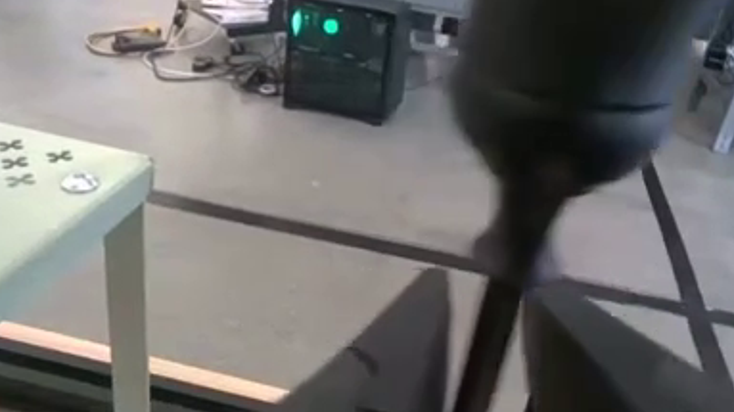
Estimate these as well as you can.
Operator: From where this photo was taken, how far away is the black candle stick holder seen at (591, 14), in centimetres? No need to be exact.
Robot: 7 centimetres
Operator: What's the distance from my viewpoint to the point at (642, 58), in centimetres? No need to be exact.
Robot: 8 centimetres
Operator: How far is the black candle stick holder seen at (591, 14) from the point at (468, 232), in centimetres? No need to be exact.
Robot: 194 centimetres
